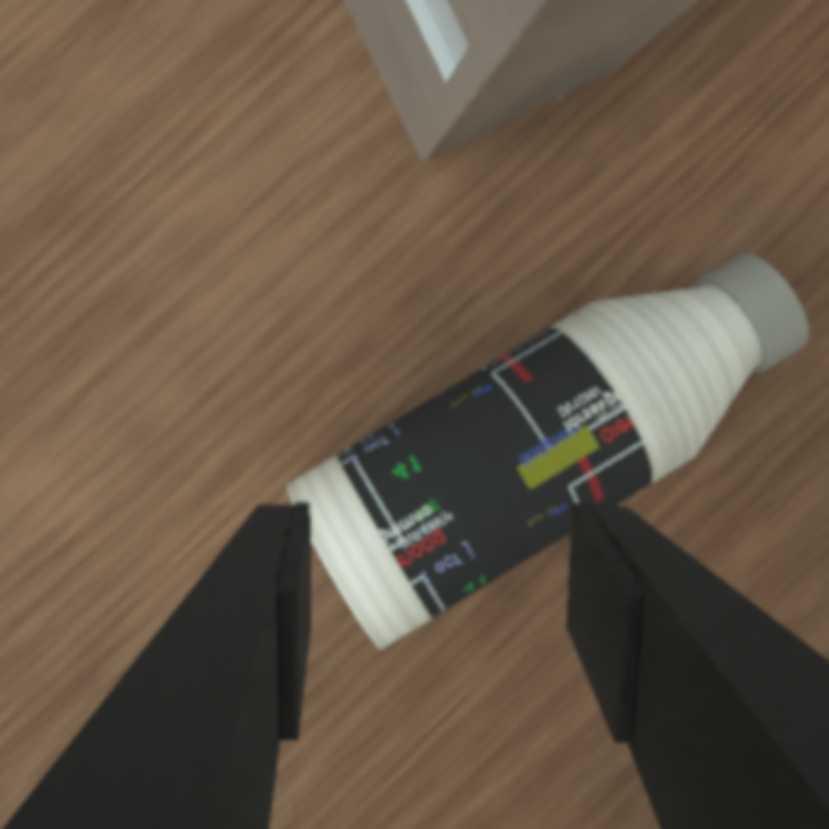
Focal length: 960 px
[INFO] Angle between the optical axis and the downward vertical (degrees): 9°
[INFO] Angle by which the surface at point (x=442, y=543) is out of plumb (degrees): 81°
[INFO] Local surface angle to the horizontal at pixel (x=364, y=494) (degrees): 40°
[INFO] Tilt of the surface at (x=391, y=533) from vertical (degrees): 78°
